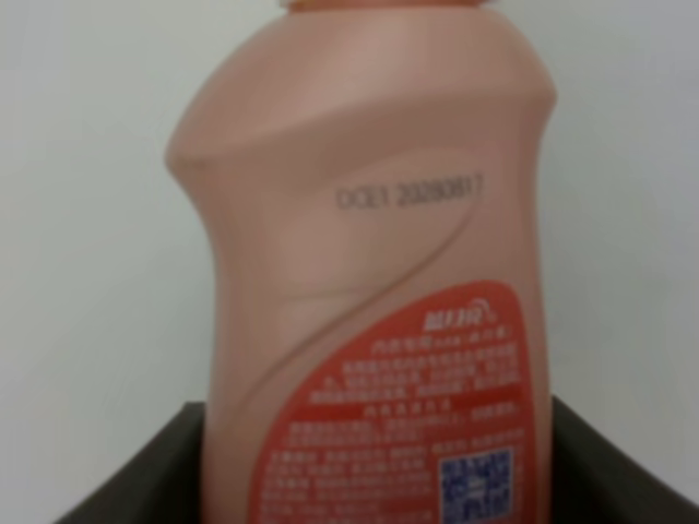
From where the camera sits, does the point at 36,413 lie nearer than the point at 567,481?
A: Yes
B: No
=> B
What is the distance between the point at 339,258 and the point at 66,321, measured point to point?
A: 0.64 m
B: 0.09 m
C: 0.18 m
D: 0.33 m
=> B
What's the distance to the point at 69,39 from the camera position?
A: 0.06 m
B: 0.14 m
=> B
Tell me the distance between the camera and the point at 339,258.
A: 0.04 m
B: 0.06 m
C: 0.08 m
D: 0.12 m
=> C
